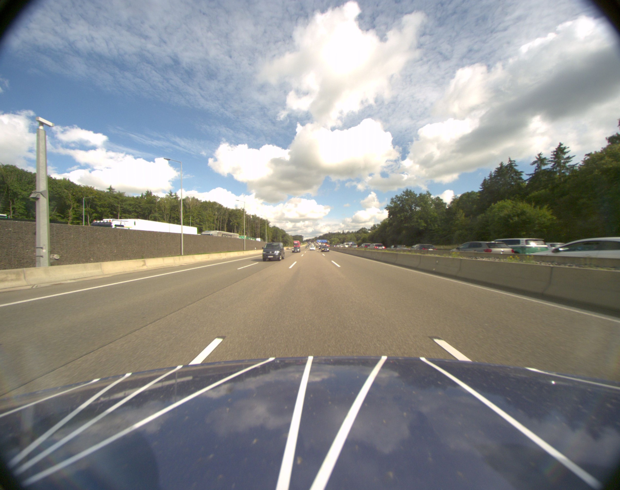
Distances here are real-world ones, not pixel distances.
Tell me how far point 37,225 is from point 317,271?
56.7ft

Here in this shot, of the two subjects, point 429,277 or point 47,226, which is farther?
point 47,226

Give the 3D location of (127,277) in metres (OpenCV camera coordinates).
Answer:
(-11.12, 1.84, 13.15)

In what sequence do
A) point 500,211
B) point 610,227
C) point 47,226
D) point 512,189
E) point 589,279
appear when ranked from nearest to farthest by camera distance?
1. point 589,279
2. point 47,226
3. point 610,227
4. point 500,211
5. point 512,189

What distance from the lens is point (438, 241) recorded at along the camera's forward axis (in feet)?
243

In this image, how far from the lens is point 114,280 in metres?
12.4

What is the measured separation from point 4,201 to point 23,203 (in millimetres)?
10257

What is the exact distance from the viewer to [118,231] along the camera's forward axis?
1877 centimetres

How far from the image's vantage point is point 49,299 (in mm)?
7744

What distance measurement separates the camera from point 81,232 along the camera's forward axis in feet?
51.7

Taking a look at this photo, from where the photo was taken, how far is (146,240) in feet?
71.7

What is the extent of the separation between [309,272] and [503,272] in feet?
29.3

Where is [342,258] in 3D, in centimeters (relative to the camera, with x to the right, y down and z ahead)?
(356, 127, 2493)

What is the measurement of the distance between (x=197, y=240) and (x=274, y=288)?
27.5 metres

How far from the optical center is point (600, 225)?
85.3ft

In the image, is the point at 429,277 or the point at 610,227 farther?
the point at 610,227

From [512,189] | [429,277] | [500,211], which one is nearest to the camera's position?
[429,277]

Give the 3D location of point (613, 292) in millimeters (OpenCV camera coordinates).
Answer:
(6356, 947, 4576)

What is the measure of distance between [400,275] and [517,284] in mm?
4507

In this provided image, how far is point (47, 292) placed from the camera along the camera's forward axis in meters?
9.15

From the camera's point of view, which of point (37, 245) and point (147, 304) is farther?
point (37, 245)

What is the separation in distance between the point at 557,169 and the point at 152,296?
79.0 meters

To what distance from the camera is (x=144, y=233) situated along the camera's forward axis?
21592mm
